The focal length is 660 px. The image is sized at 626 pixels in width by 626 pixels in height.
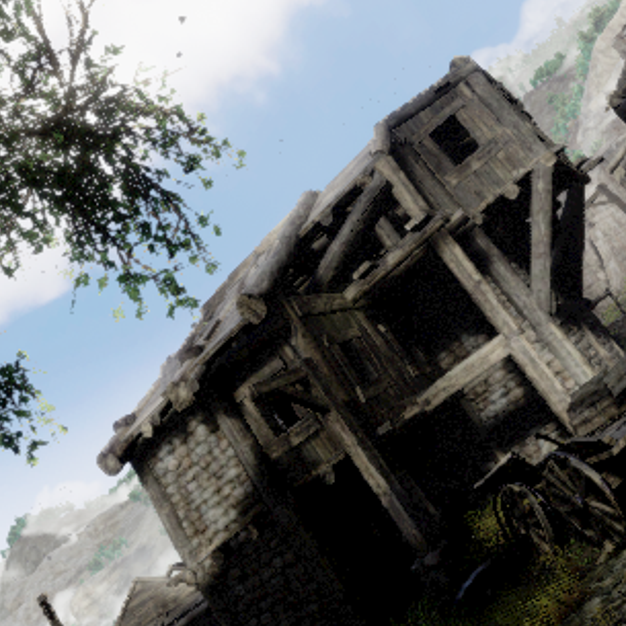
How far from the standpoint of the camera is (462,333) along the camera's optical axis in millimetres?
15103

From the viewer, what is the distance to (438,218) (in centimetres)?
1290

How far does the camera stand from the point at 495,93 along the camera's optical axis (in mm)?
14554

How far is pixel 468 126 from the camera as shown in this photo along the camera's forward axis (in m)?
14.9

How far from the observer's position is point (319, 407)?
10055 millimetres

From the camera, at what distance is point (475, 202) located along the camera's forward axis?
14.9m

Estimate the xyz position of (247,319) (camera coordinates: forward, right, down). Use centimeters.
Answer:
(1161, -108, 17)

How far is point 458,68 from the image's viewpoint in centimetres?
1491

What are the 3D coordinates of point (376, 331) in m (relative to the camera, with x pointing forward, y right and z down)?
(14.02, 1.42, 0.45)

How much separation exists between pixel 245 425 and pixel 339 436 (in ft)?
9.84

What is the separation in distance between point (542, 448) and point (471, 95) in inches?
313

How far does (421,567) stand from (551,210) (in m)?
8.41

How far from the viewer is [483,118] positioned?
14728mm

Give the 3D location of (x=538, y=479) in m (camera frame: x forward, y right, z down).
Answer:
(7.89, 2.88, 2.12)

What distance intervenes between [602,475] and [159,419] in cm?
861

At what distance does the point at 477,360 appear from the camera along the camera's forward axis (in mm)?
12629

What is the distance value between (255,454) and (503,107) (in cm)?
902
